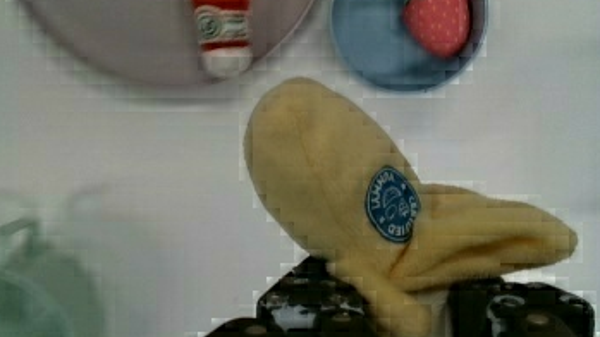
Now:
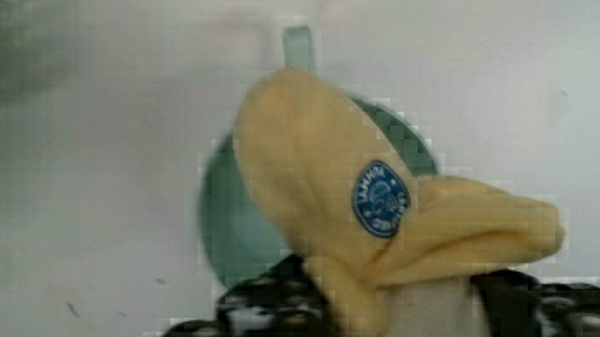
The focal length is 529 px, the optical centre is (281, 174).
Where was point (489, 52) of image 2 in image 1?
out of view
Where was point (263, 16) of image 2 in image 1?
out of view
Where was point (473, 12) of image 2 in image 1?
out of view
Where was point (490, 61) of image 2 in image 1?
out of view
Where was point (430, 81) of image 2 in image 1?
out of view
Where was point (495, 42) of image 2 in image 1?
out of view
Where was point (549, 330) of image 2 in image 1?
on the gripper
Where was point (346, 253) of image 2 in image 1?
moved
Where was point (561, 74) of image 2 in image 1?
out of view
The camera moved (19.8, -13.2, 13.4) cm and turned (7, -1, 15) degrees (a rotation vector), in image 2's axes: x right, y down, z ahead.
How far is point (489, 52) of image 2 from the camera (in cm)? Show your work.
Same point in image 1: out of view, so can't triangulate
Depth ≈ 33.0 cm
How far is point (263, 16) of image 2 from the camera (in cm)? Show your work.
Same point in image 1: out of view, so can't triangulate
Depth ≈ 33.6 cm
